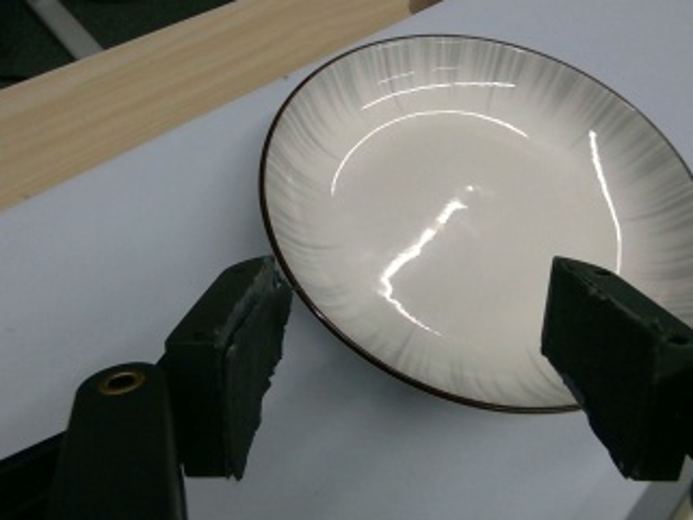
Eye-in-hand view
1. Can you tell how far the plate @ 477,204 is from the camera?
About 22.0 centimeters
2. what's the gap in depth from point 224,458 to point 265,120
About 16.6 centimeters
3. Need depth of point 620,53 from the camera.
About 29.5 centimeters
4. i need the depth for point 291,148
About 19.8 centimeters
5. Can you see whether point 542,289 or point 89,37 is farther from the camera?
Point 89,37
